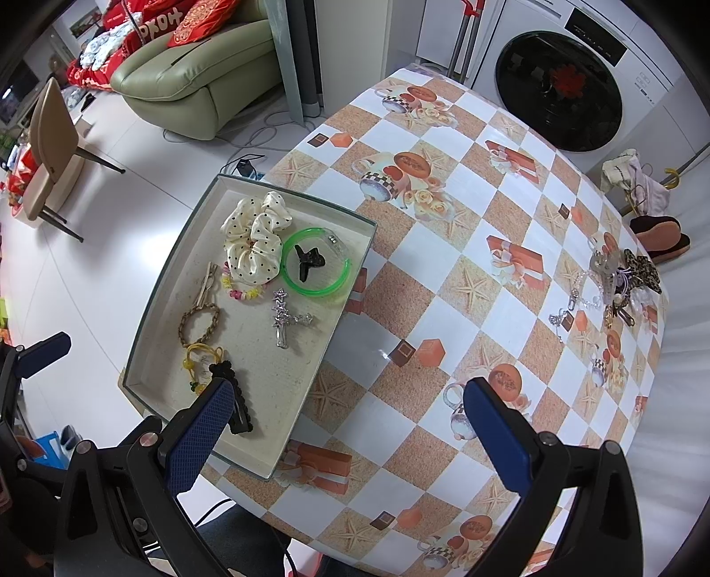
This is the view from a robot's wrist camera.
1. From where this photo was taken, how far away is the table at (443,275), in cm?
It's about 30.6 centimetres away.
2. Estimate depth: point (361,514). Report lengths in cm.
It's roughly 25.3 centimetres from the lens.
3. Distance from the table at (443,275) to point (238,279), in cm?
It's about 23.0 centimetres.
